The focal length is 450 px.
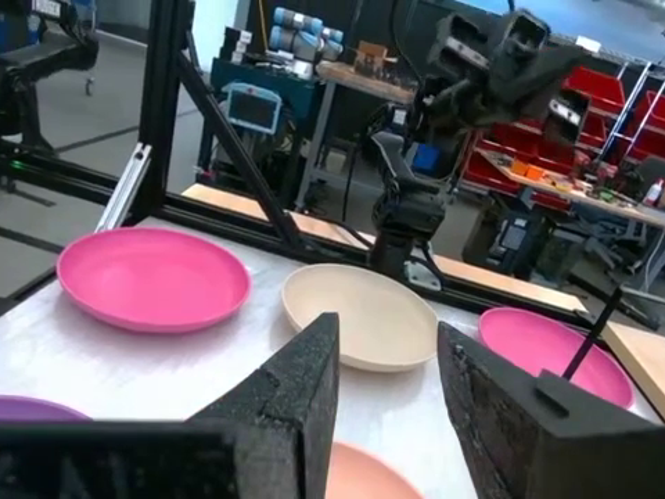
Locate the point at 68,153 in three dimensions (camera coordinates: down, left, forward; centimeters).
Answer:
(-56.8, 155.7, 265.2)

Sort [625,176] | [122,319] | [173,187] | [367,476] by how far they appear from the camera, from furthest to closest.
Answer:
[625,176] > [173,187] > [122,319] > [367,476]

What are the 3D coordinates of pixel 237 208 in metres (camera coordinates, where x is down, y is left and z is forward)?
(-0.064, 0.149, 0.708)

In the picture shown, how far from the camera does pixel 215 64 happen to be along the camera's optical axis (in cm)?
224.0

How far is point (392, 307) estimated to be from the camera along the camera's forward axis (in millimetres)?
572

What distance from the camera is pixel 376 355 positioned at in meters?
0.480

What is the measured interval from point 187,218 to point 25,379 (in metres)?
0.317

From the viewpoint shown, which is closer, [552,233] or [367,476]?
[367,476]

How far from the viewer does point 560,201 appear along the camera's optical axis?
2.851 m

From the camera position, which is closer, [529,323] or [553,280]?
[529,323]

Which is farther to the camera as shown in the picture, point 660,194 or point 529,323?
point 660,194

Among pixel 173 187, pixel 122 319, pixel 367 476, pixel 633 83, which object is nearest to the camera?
pixel 367 476

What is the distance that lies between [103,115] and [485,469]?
3842 millimetres

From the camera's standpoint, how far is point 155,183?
1.986 ft

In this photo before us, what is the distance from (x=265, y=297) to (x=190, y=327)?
12.1cm

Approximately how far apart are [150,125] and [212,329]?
11.29 inches

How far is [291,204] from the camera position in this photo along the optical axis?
104.84 inches

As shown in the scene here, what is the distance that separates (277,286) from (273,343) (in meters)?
0.108

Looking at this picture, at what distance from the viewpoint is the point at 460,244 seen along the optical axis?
2994 millimetres

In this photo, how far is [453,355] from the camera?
0.296 ft

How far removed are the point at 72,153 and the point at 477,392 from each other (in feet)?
10.160

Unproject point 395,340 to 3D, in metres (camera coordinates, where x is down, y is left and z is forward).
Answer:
(0.104, -0.072, 0.513)

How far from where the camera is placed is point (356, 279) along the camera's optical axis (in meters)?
0.582
